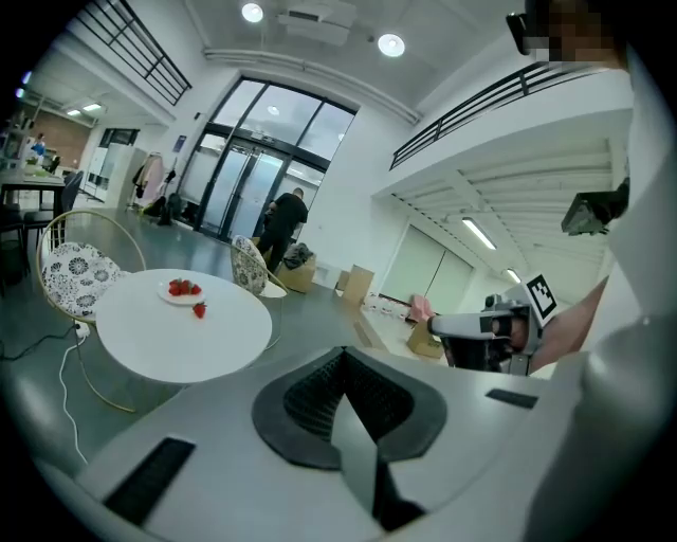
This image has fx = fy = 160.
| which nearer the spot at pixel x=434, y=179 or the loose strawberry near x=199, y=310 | The loose strawberry near x=199, y=310 |
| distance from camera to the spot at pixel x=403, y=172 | 2.42 m |
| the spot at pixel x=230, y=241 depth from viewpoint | 3.42 m |
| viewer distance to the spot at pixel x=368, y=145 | 3.30 m |
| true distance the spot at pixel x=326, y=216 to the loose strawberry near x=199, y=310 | 3.47 m |
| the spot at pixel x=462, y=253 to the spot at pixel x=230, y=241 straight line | 6.88 m |
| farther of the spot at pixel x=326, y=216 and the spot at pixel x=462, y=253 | The spot at pixel x=462, y=253 |
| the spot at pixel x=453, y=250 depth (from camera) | 4.46 m |
